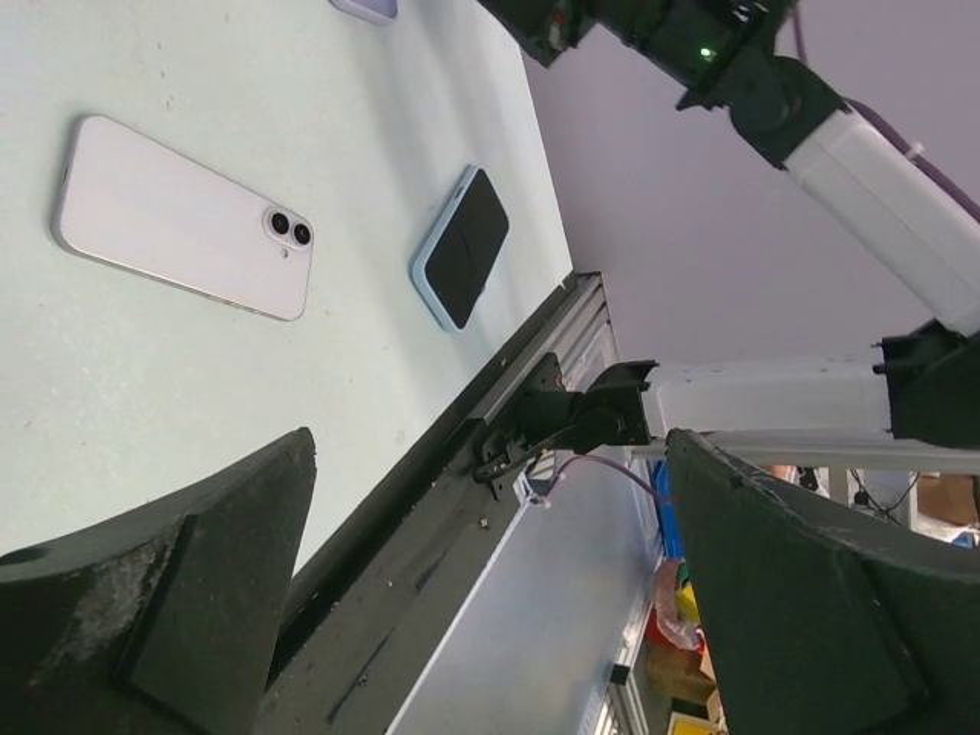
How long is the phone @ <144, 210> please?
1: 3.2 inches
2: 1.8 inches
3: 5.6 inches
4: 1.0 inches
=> 3
